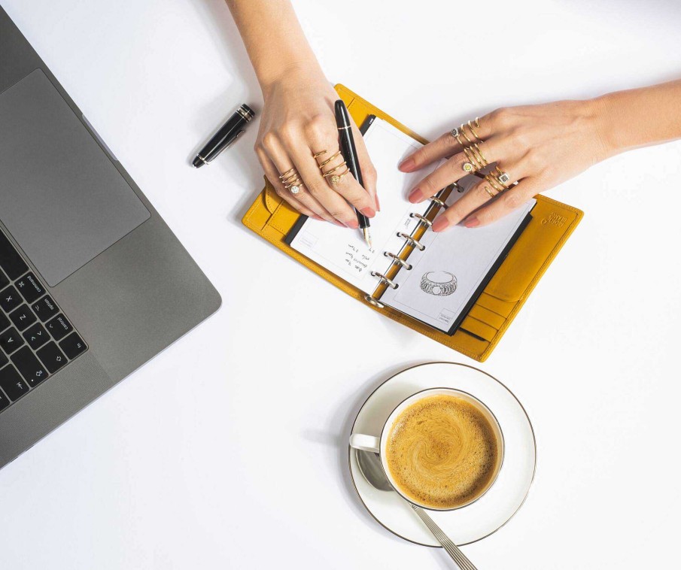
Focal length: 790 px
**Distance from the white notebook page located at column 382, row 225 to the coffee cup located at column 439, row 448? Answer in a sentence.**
In the real scene, the coffee cup located at column 439, row 448 and the white notebook page located at column 382, row 225 are separated by 18.2 cm, point to point.

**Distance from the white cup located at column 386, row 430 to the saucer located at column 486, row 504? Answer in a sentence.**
In the real scene, the saucer located at column 486, row 504 and the white cup located at column 386, row 430 are separated by 11.0 cm, point to point.

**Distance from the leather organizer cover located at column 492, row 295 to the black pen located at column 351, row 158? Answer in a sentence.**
In the real scene, the black pen located at column 351, row 158 and the leather organizer cover located at column 492, row 295 are separated by 15.2 cm, point to point.

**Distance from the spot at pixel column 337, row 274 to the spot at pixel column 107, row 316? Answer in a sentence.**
In the real scene, the spot at pixel column 107, row 316 and the spot at pixel column 337, row 274 are separated by 18.3 cm, point to point.

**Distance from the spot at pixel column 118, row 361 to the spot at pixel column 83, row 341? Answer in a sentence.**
In the real scene, the spot at pixel column 83, row 341 and the spot at pixel column 118, row 361 are separated by 3.0 cm, point to point.

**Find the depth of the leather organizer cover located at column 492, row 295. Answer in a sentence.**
The leather organizer cover located at column 492, row 295 appears at a camera distance of 60.2 cm.

